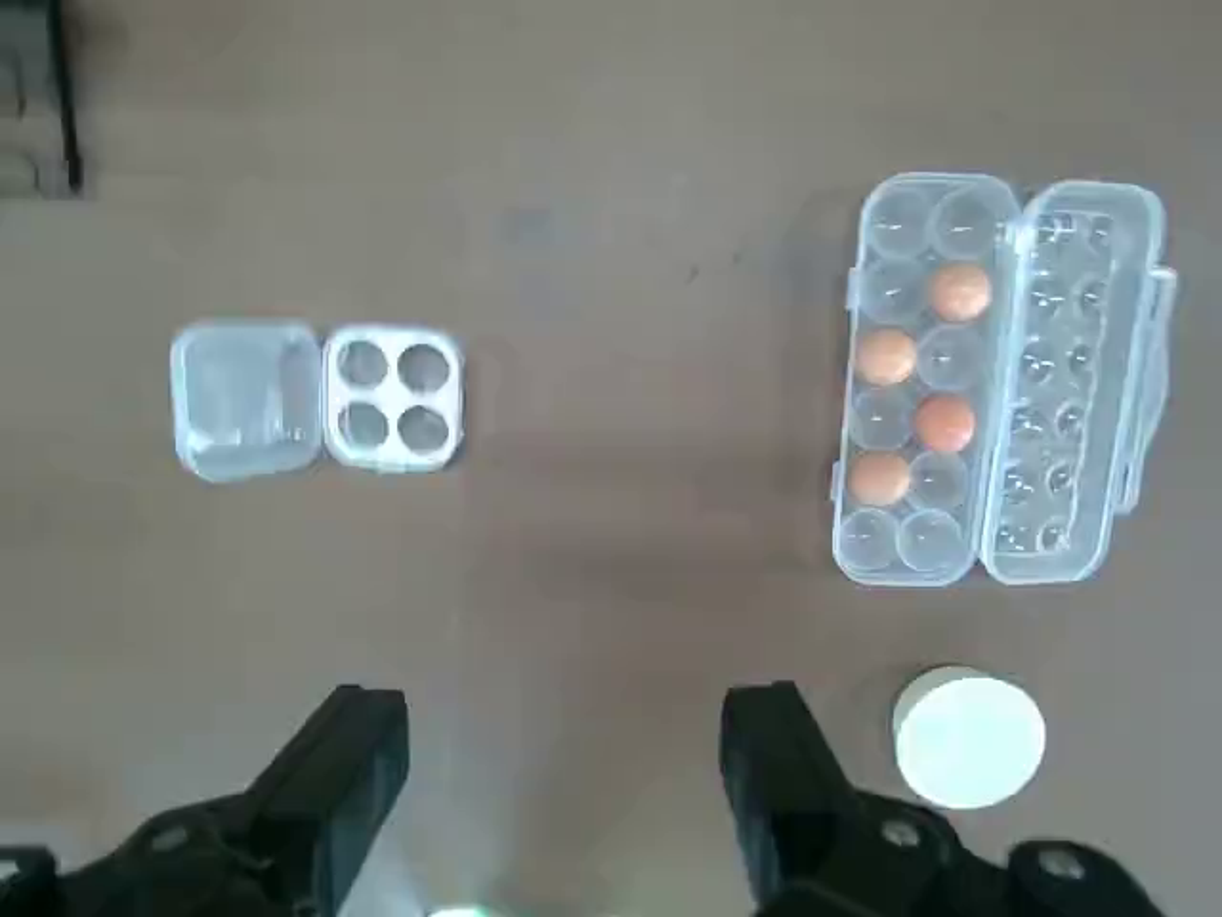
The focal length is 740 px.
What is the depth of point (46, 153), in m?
0.555
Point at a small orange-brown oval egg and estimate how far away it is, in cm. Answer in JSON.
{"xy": [881, 476], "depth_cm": 54.8}
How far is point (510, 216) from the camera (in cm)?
55.9
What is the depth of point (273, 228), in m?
0.565
